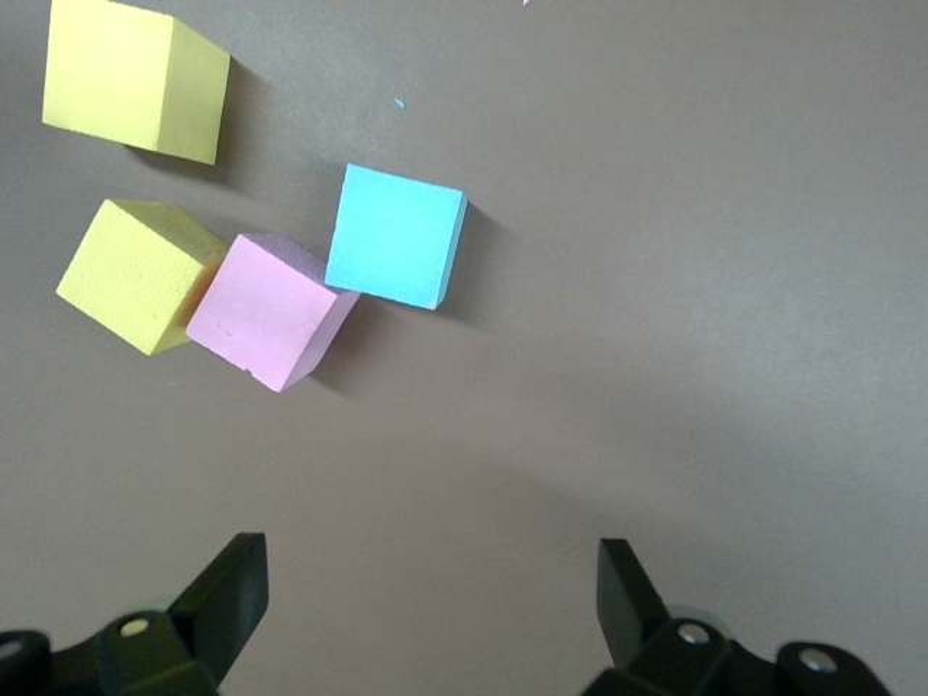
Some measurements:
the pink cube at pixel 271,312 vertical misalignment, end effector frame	72 mm up
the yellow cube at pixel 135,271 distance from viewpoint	290 mm
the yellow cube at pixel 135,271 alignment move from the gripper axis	163 mm to the left, 94 mm up
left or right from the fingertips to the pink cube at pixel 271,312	left
